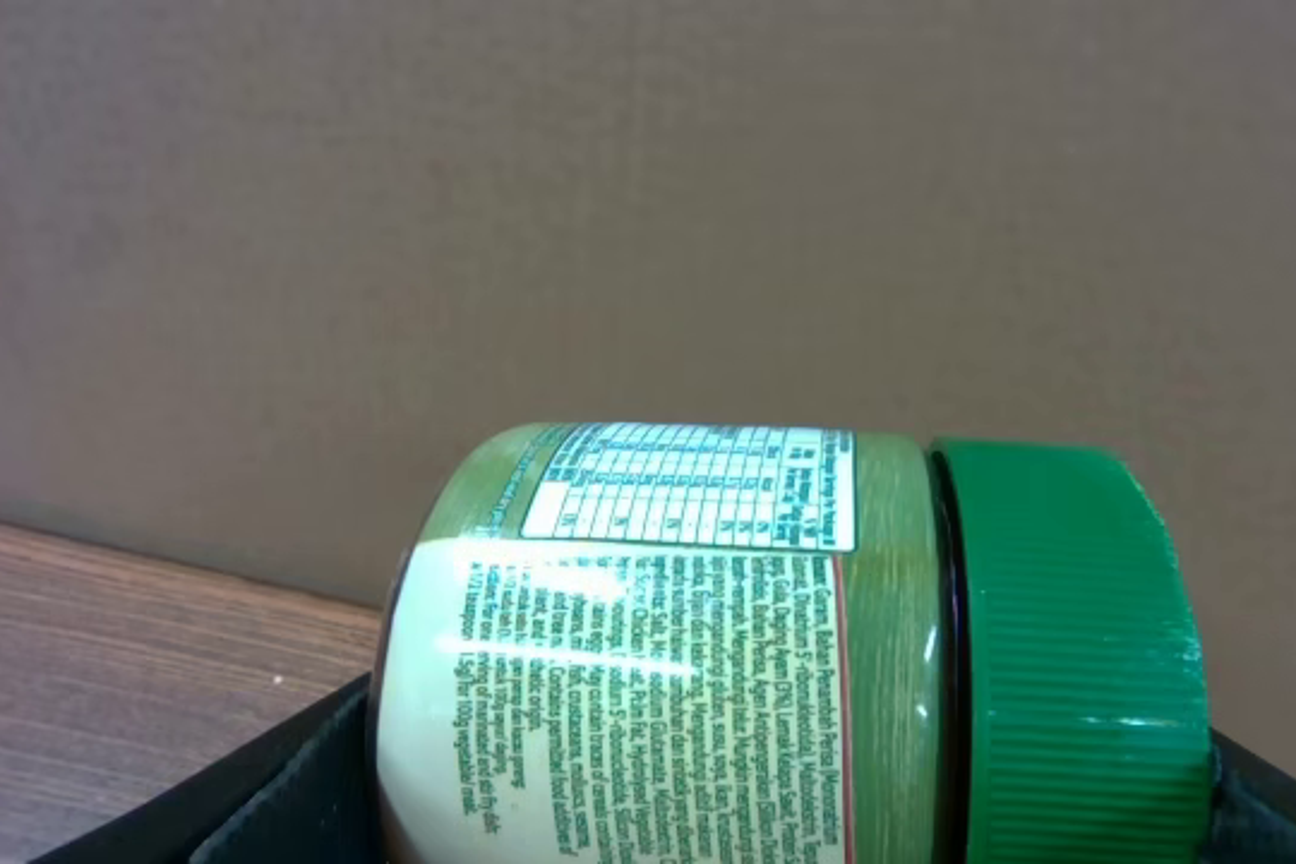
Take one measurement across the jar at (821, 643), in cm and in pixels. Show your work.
True size ≈ 7.9 cm
Edge pixels: (382, 643), (1198, 643)
Size in the image = 1198 − 382 = 816 px
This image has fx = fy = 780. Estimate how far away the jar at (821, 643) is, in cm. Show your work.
Distance from the camera = focal length × true size / size in the image = 780 × 7.9 / 816 = 7.6 cm
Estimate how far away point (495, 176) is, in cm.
19.6
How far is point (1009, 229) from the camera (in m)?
0.183
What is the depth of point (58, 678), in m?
0.246
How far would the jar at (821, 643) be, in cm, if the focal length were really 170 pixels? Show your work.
Distance from the camera = focal length × true size / size in the image = 170 × 7.9 / 816 = 1.6 cm
